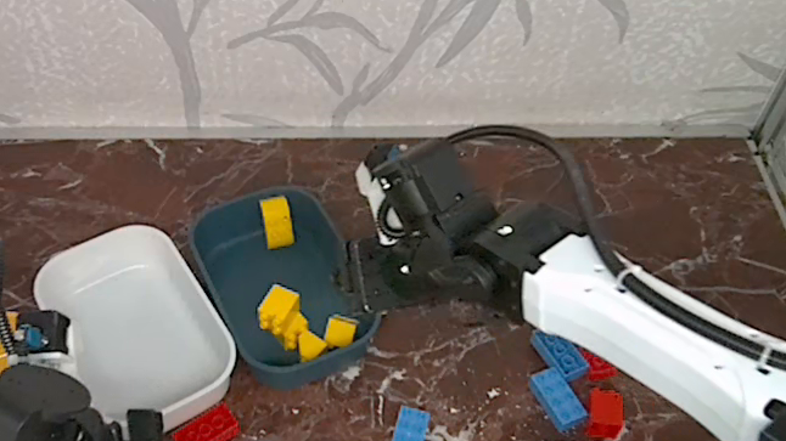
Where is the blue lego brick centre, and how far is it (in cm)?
(410, 439), 93.5 cm
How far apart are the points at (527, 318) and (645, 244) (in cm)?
55.2
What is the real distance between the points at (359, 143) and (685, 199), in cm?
43.0
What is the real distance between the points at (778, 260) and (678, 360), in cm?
67.6
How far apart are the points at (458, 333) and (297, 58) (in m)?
0.416
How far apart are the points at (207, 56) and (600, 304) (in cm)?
73.1
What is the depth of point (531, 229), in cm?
63.4
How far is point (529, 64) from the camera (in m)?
1.197
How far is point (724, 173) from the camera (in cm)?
119.9
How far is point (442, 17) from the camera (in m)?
1.139
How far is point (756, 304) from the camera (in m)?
1.057
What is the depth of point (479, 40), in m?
1.169
